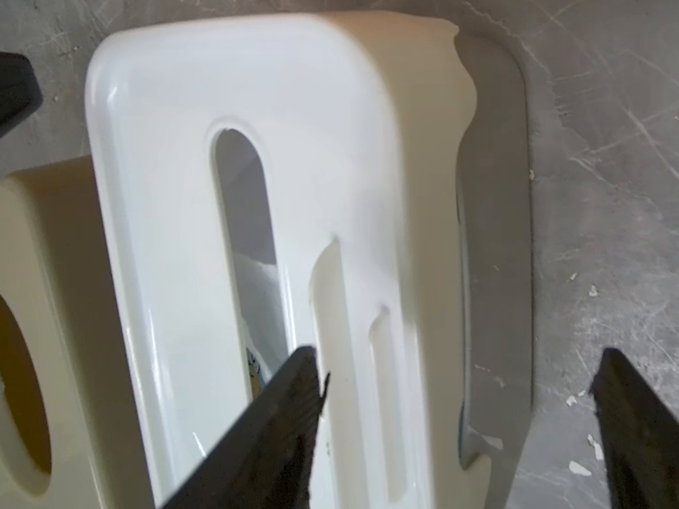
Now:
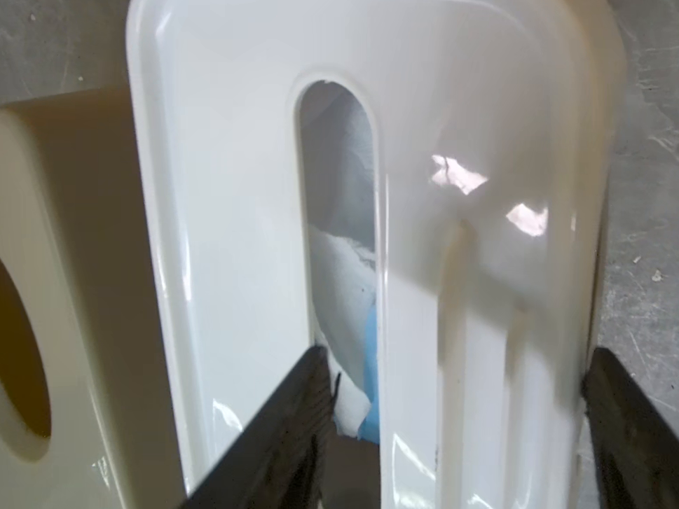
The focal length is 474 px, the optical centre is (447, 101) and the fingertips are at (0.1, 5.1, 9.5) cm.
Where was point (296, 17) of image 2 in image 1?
[201, 78]
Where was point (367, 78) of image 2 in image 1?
[256, 124]
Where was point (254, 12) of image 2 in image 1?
[173, 76]
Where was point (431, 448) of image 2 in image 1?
[324, 442]
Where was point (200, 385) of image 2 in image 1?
[161, 405]
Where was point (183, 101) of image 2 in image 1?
[130, 154]
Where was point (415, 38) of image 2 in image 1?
[281, 86]
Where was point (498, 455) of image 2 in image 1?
[380, 449]
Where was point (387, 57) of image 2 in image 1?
[266, 105]
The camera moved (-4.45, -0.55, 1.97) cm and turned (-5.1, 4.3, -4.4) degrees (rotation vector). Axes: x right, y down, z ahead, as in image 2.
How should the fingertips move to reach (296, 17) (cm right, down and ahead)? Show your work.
Same point in image 1: (201, 78)
Lens distortion: small
With the camera's turn undone = (201, 78) rotated by (5.1, -4.3, 4.4) degrees = (155, 12)
Disparity in x = 155 - 296 = -141 px
Pixels from centre = 155 - 447 = -292 px
Depth = (focal length * move right - pixels from centre * move ahead) / disparity = (474 * (-4.45) - (-292) * 1.97) / (-141) = (-2109.3 - (-575.24)) / (-141) = -1534.06 / (-141) = 10.9 cm
Right of the camera = (x - centre x) * depth / focal length = (296 - 447) * 10.9 / 474 = -3.5 cm
Down from the camera = (y - centre y) * depth / focal length = (17 - 101) * 10.9 / 474 = -1.9 cm
From the fingertips = (right, down, depth) - fingertips = (-3.5, -1.9, 10.9) - (0.1, 5.1, 9.5) = (-3.6, -7.0, 1.4) cm
Between the fingers? no
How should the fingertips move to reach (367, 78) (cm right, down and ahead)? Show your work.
Same point in image 1: (256, 124)
Lens distortion: small
With the camera's turn undone = (256, 124) rotated by (5.1, -4.3, 4.4) degrees = (213, 65)
Disparity in x = 213 - 367 = -154 px
Pixels from centre = 213 - 447 = -234 px
Depth = (focal length * move right - pixels from centre * move ahead) / disparity = (474 * (-4.45) - (-234) * 1.97) / (-154) = (-2109.3 - (-460.98)) / (-154) = -1648.32 / (-154) = 10.7 cm
Right of the camera = (x - centre x) * depth / focal length = (367 - 447) * 10.7 / 474 = -1.8 cm
Down from the camera = (y - centre y) * depth / focal length = (78 - 101) * 10.7 / 474 = -0.5 cm
From the fingertips = (right, down, depth) - fingertips = (-1.8, -0.5, 10.7) - (0.1, 5.1, 9.5) = (-1.9, -5.6, 1.2) cm
Between the fingers? no
